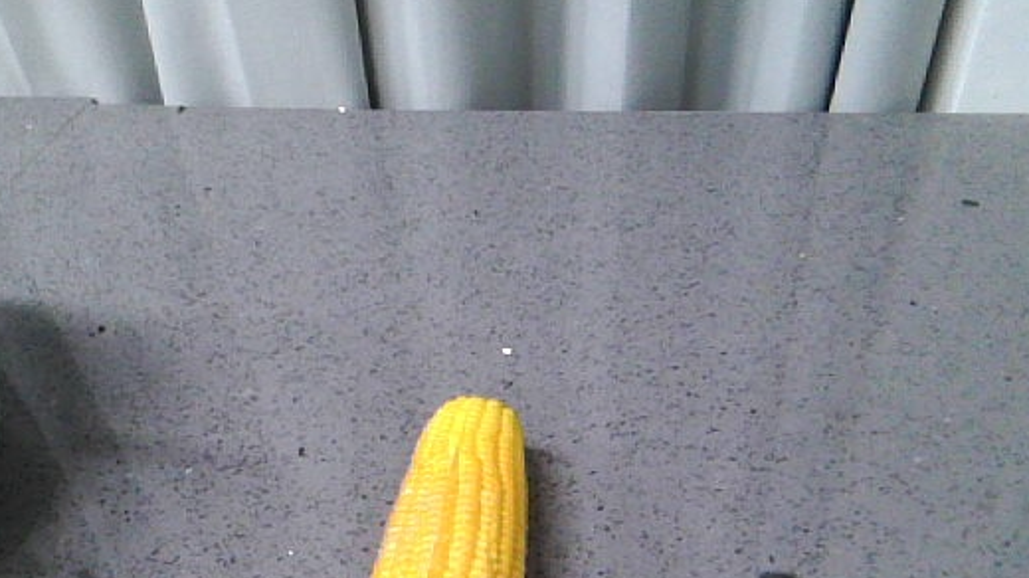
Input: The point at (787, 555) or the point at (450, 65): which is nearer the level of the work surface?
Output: the point at (787, 555)
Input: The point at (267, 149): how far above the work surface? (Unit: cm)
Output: approx. 0 cm
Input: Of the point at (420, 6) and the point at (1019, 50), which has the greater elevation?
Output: the point at (420, 6)
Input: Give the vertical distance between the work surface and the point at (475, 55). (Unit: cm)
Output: approx. 3 cm
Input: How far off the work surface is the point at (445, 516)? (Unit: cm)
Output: approx. 5 cm
